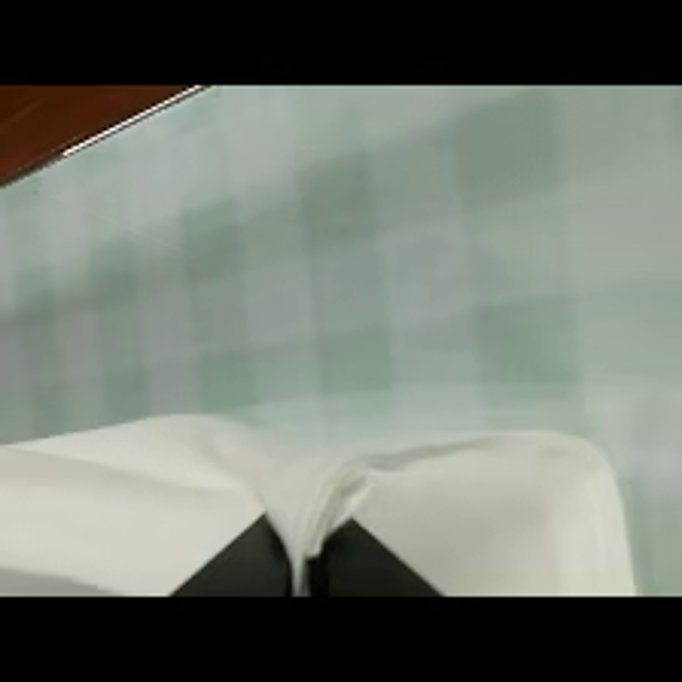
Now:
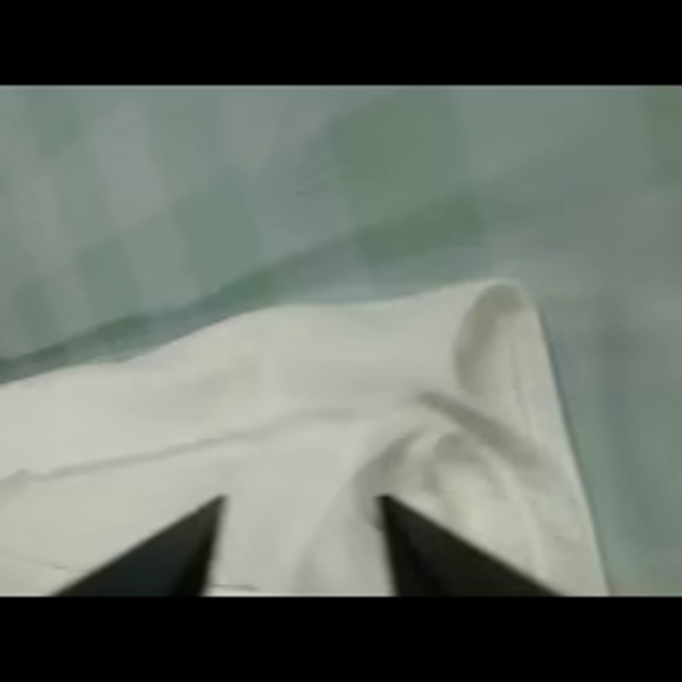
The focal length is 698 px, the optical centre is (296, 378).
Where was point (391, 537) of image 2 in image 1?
on the gripper
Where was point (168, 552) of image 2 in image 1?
on the gripper
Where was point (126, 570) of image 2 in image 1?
on the gripper
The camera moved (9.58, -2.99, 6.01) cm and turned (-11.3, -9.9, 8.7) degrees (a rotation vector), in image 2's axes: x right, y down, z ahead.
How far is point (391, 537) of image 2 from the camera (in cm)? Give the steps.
Match in image 1: it moves with the camera, so can't triangulate
Depth ≈ 18.1 cm
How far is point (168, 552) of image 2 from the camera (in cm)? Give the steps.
Match in image 1: it moves with the camera, so can't triangulate
Depth ≈ 15.1 cm
